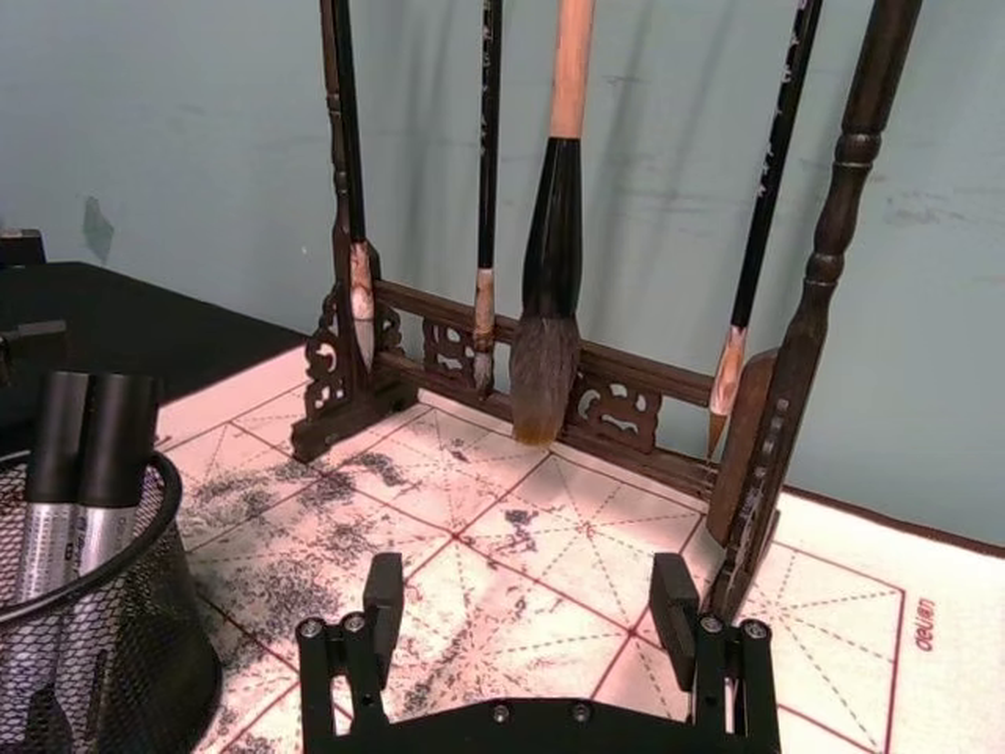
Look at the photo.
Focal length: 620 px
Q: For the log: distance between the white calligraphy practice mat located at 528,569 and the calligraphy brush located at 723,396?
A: About 128 millimeters
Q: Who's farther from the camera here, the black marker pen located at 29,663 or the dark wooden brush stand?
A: The dark wooden brush stand
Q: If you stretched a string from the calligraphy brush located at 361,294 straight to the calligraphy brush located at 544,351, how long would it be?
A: About 124 millimeters
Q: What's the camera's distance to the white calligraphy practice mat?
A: About 301 millimeters
